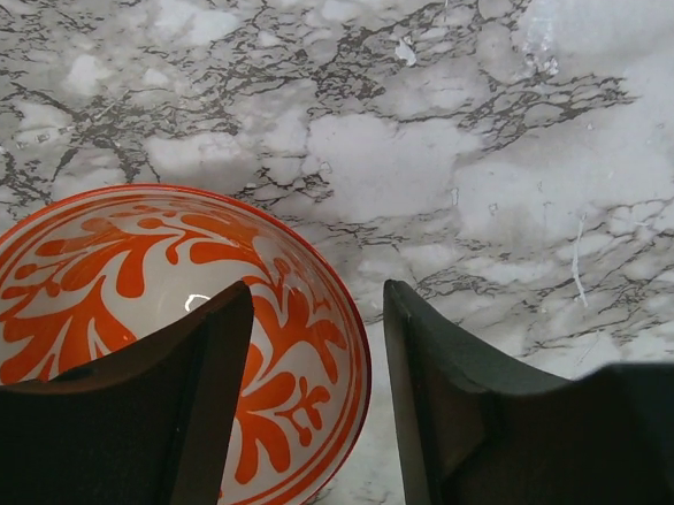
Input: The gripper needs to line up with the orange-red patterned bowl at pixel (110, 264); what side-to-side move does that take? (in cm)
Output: left 7.0
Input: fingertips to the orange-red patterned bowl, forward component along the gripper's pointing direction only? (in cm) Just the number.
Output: 0.9
